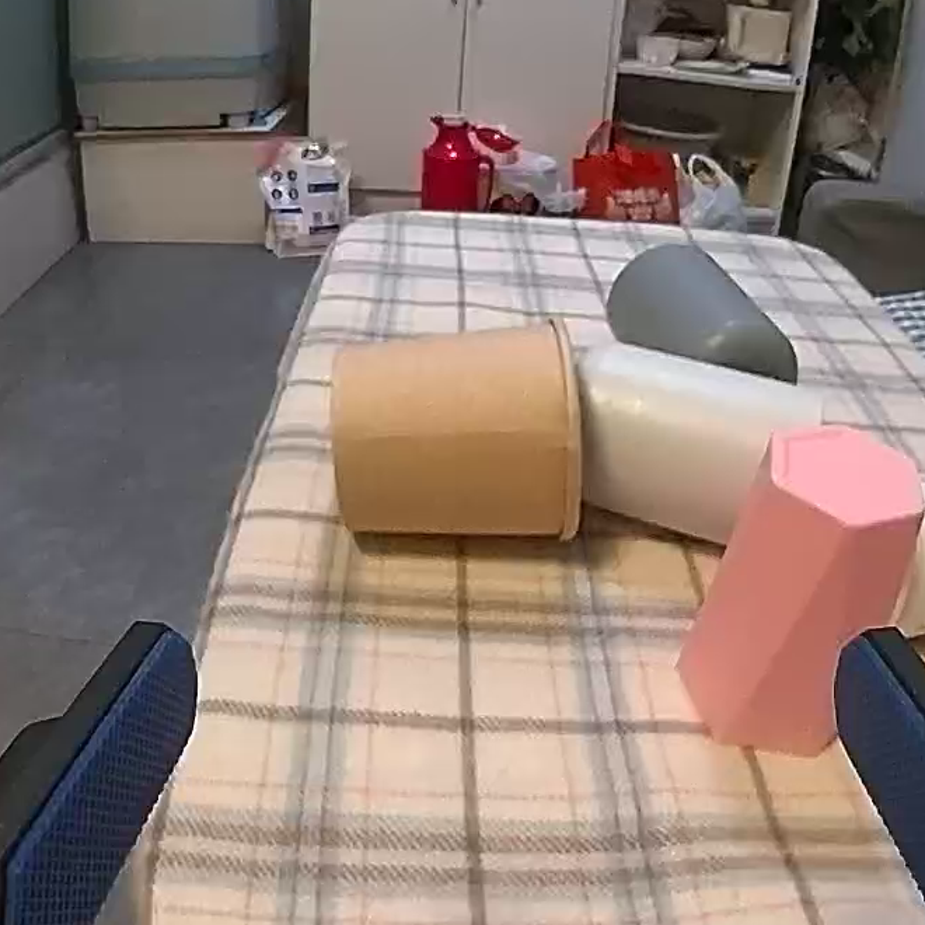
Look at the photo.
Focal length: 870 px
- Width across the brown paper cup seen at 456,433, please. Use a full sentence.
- The width of the brown paper cup seen at 456,433 is 8.6 cm.
